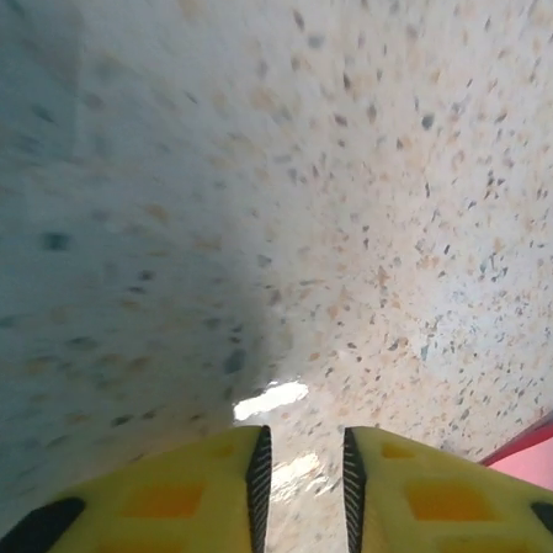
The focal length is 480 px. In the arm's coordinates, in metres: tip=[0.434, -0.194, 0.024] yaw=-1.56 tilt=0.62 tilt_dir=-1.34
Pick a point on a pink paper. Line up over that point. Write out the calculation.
Pink paper: pixel (531, 458)
Where the gripper would land: (275, 418)
Error right in the picture ≈ 0.107 m
Error up in the picture ≈ -0.061 m
Picture right, in the arm's axes = (cos(yaw), sin(yaw)) = (cos(-1.56), sin(-1.56)) = (0.011, -1.000)
Picture up, in the arm's axes = (-sin(yaw), cos(yaw)) = (1.000, 0.011)
Move = error right × picture right + error up × picture up = 0.107 × (0.011, -1.000) + (-0.061) × (1.000, 0.011) = (-0.060, -0.108) m
Target = tip + move = (0.434, -0.194) + (-0.060, -0.108) = (0.374, -0.302) m
Distance to move = √((-0.060)² + (-0.108)²) = 0.124 m
Lined up already (within 0.02 m)? 0.124 ≥ 0.02, so no
